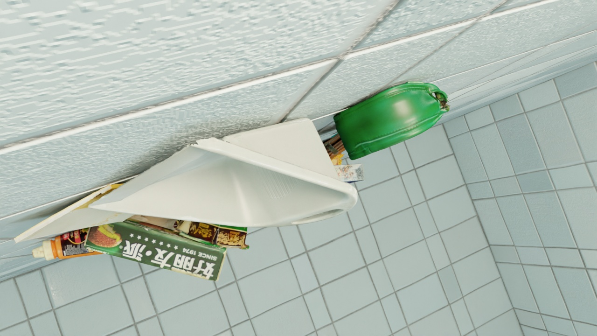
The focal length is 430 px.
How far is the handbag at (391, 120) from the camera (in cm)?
57.3
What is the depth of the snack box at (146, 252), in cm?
80.0
